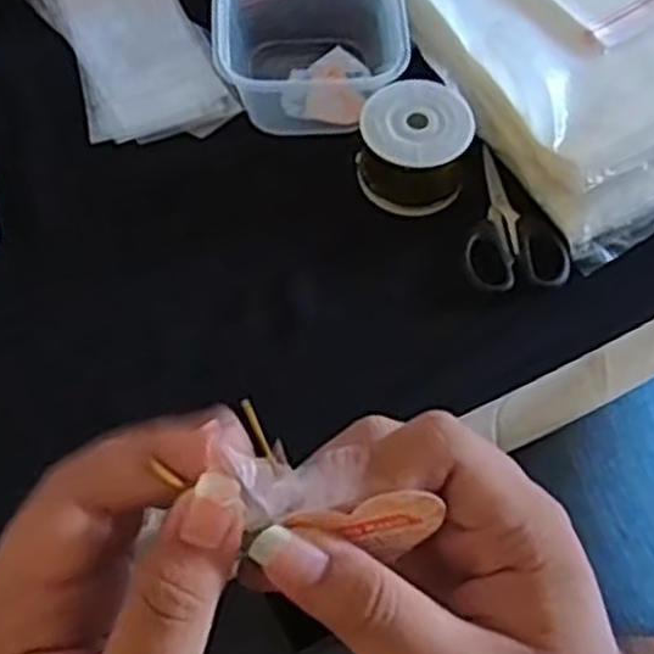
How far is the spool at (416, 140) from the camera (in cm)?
56.9
